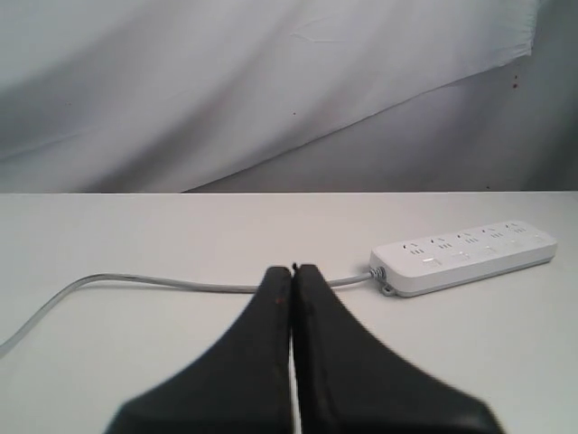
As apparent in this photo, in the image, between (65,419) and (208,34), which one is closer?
(65,419)

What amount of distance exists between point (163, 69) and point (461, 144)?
0.745m

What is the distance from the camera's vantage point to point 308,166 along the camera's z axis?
42.02 inches

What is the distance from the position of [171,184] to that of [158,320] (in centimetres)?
61.0

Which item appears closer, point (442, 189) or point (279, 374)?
point (279, 374)

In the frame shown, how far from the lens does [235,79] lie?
95.0 cm

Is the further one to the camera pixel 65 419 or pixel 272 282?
pixel 65 419

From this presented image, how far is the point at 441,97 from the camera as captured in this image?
1.084m

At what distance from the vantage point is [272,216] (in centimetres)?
66.2

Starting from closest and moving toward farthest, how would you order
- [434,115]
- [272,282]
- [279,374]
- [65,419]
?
1. [279,374]
2. [272,282]
3. [65,419]
4. [434,115]

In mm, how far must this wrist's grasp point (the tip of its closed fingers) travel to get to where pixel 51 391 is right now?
319

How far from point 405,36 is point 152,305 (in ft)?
2.730

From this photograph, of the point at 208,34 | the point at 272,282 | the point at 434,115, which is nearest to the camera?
the point at 272,282

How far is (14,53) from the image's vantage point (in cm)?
86.1

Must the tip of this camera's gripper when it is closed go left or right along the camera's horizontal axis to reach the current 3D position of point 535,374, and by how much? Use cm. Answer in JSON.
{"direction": "right", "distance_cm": 21.2}

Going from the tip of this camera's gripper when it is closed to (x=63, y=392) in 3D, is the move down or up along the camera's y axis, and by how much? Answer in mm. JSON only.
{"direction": "down", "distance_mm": 120}

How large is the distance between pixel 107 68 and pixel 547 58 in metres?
1.013

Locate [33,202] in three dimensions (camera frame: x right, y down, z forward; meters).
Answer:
(-0.384, 0.008, 0.679)

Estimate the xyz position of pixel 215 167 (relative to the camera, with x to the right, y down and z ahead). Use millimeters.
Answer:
(-165, -67, 1014)

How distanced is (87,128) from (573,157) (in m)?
1.182

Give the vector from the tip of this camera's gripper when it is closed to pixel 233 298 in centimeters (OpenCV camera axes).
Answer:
(-5.8, 7.5, 34.6)

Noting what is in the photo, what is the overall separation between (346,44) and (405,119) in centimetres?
24.0

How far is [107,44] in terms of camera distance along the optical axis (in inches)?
34.69

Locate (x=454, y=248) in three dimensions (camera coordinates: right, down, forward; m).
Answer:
(0.200, 0.061, 0.535)

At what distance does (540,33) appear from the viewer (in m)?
1.067

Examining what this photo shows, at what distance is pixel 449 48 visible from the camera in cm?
104.3

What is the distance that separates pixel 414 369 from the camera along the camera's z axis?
0.069 m
